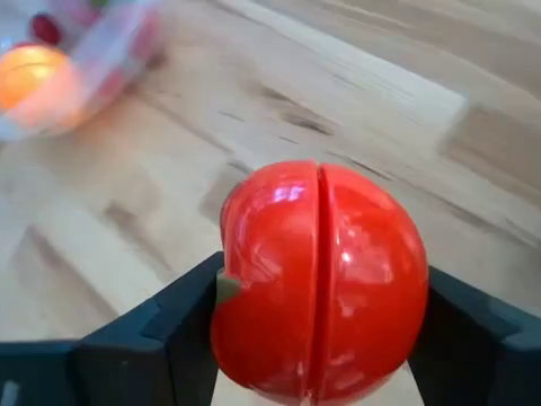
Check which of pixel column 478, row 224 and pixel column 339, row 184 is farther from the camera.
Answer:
Pixel column 478, row 224, I'd say.
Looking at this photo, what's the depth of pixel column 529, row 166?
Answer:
Roughly 17.1 cm from the viewpoint.
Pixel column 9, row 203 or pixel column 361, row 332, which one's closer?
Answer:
Pixel column 361, row 332 is the nearer one.
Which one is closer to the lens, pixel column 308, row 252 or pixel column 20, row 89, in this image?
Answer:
Pixel column 308, row 252, it seems.
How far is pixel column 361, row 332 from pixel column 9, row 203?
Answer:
Straight line: 33.5 cm.
